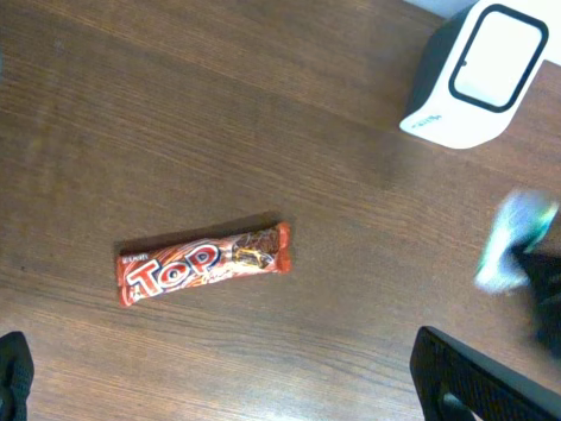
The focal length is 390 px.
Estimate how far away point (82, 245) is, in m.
0.381
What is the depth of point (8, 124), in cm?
37.0
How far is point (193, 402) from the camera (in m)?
0.398
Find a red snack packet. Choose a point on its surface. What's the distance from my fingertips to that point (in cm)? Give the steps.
Where the fingertips would meet: at (221, 352), depth ≈ 9.5 cm
Red snack packet: at (190, 265), depth ≈ 38.2 cm
Ahead = object depth - fingertip depth = 38.2 - 9.5 = 28.7 cm
Right of the fingertips ≈ -3.3 cm
Down from the fingertips ≈ 1.6 cm
Total distance = sqrt(ahead^2 + right^2 + down^2) = sqrt(28.7^2 + (-3.3)^2 + 1.6^2) = 28.9 cm
